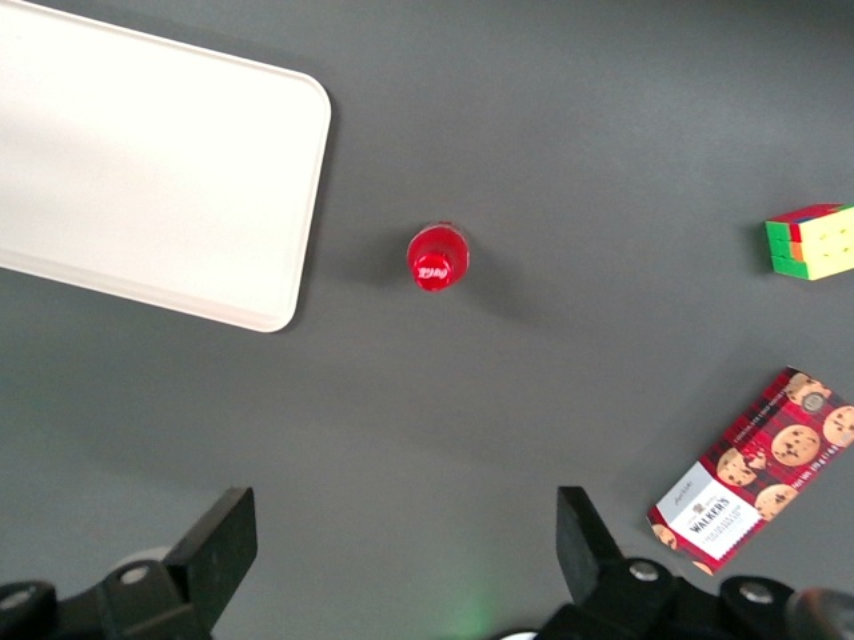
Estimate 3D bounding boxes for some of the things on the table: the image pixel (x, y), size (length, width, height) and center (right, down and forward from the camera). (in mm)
1. red bottle: [438, 256]; [44, 41, 187]; [12, -64, 447] mm

